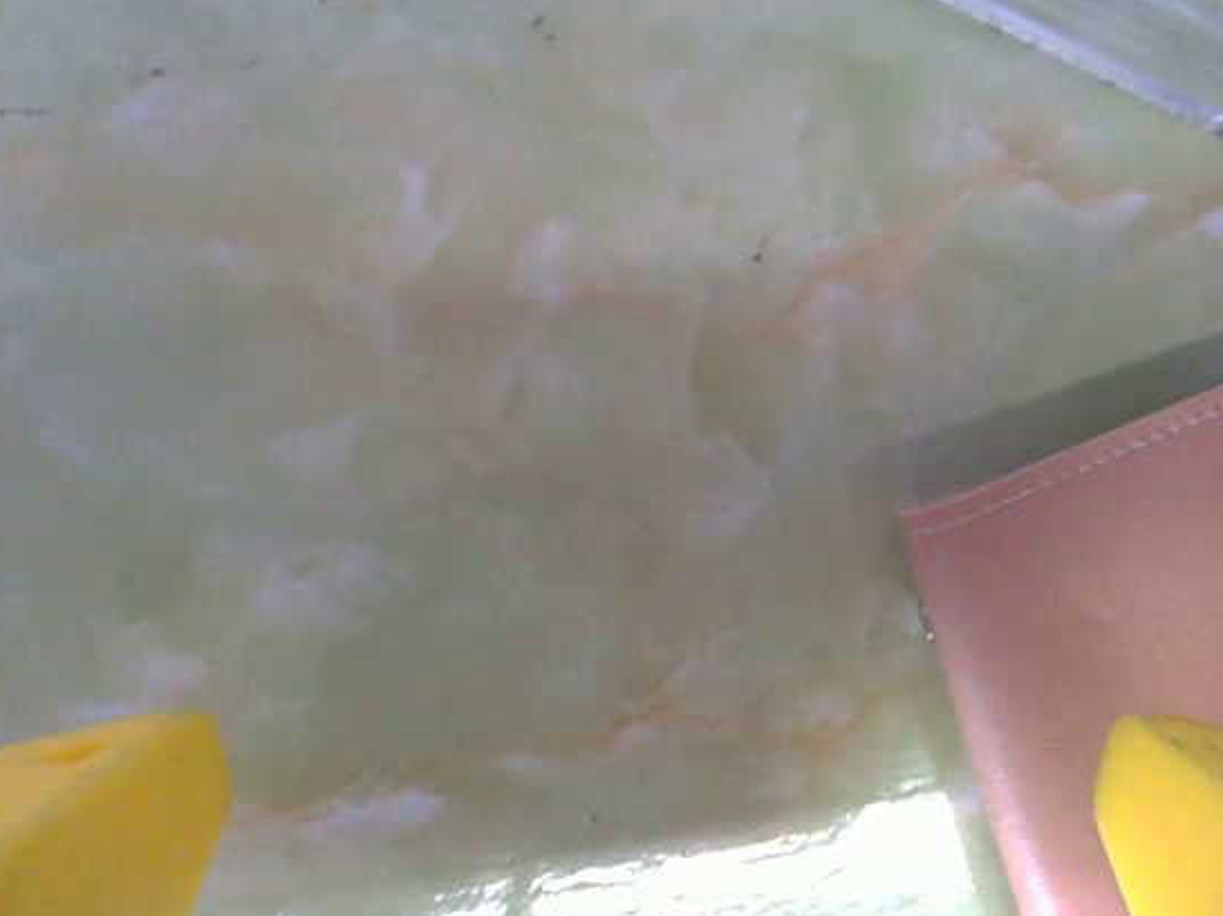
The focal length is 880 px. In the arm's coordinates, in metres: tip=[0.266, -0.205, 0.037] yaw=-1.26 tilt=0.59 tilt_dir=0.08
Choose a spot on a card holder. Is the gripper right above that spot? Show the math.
Card holder: at (1170, 567)
Spot straight below the gripper: (632, 658)
Offset right in the image ≈ 0.072 m
Offset up in the image ≈ 0.014 m
Image right, in the arm's axes = (cos(yaw), sin(yaw)) = (cos(-1.26), sin(-1.26)) = (0.306, -0.952)
Image up, in the arm's axes = (-sin(yaw), cos(yaw)) = (0.952, 0.306)
Move = offset right × image right + offset up × image up = 0.072 × (0.306, -0.952) + 0.014 × (0.952, 0.306) = (0.035, -0.064) m
Target = tip + move = (0.266, -0.205) + (0.035, -0.064) = (0.301, -0.269) m
Length of the move = √(0.035² + (-0.064)²) = 0.073 m
Lined up (within 0.02 m)? 0.073 ≥ 0.02, so no
